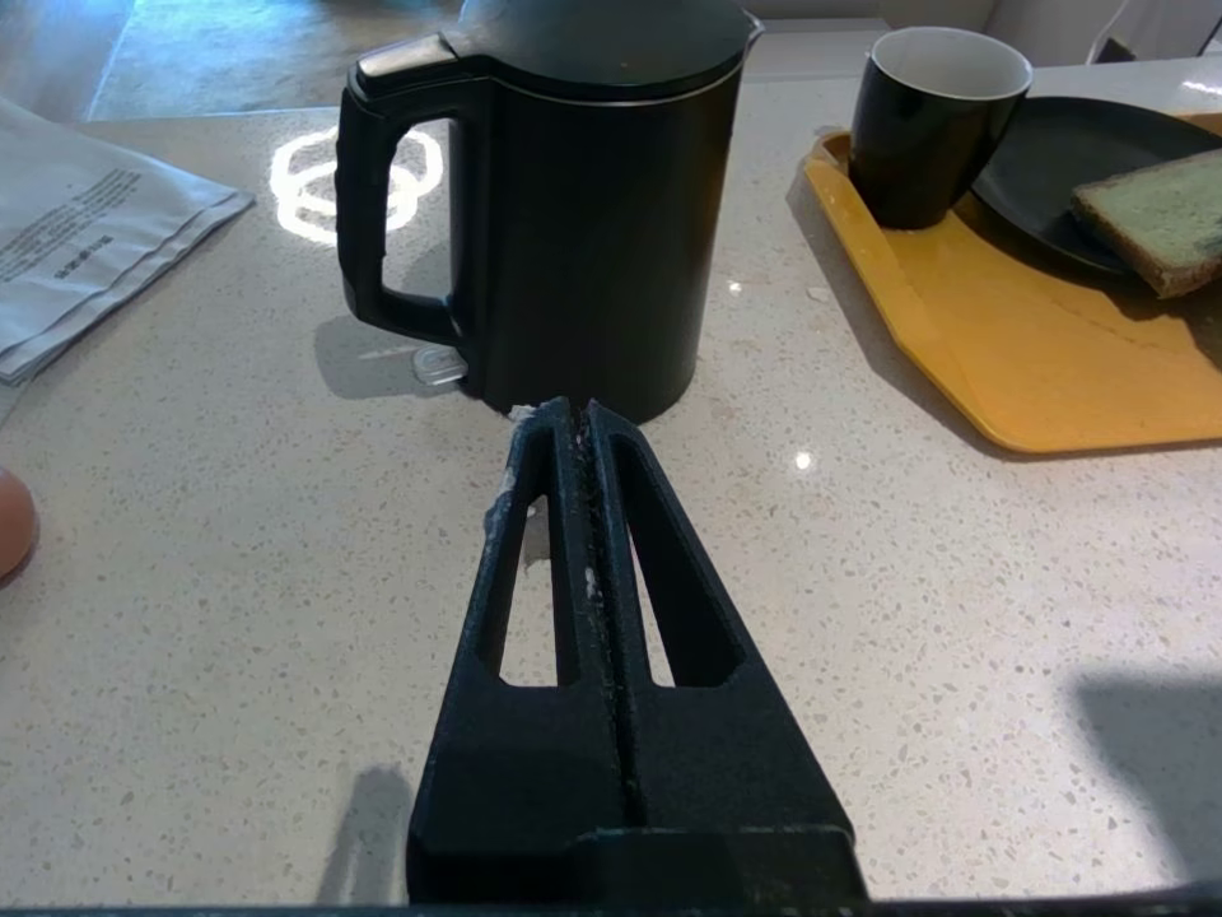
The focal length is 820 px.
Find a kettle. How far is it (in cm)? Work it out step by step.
Location: (588, 191)
Edge pixels: (336, 184), (718, 213)
Size in the image = √((718 - 336)² + (213 - 184)²) = 383 px
Actual size ≈ 16.7 cm
Depth = focal length × actual size / size in the image = 820 × 16.7 / 383 = 35.8 cm
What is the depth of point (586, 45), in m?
0.317
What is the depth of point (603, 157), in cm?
31.8
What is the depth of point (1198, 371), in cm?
45.7
